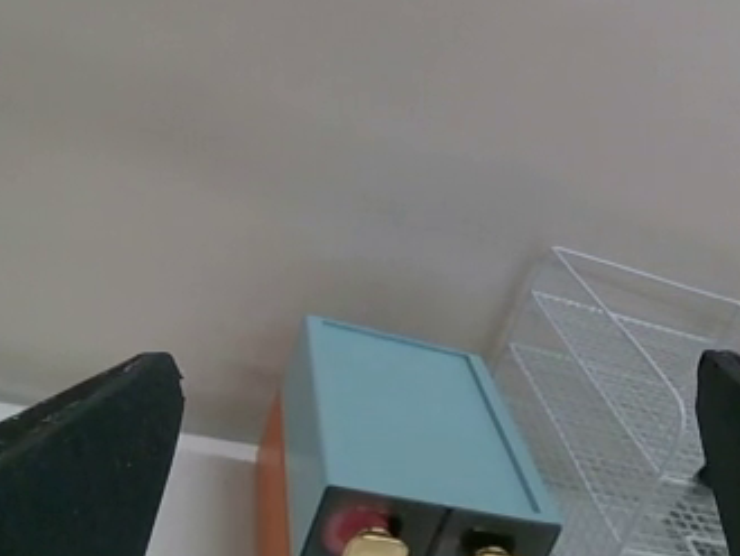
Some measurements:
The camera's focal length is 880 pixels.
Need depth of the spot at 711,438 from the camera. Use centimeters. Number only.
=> 13
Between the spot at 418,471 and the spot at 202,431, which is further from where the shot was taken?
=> spot at 202,431
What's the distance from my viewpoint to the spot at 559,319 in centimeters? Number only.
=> 82
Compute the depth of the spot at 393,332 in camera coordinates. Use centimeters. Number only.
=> 81
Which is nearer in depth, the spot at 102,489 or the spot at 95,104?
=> spot at 102,489
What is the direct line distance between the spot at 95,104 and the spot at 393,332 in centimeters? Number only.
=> 32
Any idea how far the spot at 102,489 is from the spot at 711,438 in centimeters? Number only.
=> 9
